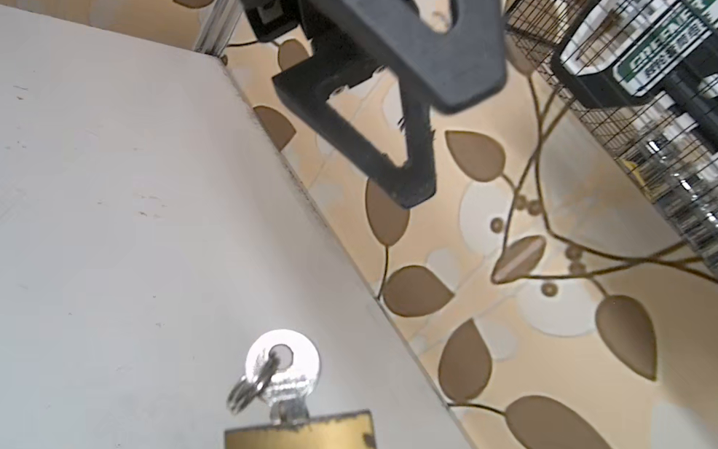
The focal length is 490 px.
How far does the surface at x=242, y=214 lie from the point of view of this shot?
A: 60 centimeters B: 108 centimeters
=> A
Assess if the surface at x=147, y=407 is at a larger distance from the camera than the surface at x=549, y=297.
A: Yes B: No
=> B
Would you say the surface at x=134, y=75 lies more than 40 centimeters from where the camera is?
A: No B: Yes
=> B
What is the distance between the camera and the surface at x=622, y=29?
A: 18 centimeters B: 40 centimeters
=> B
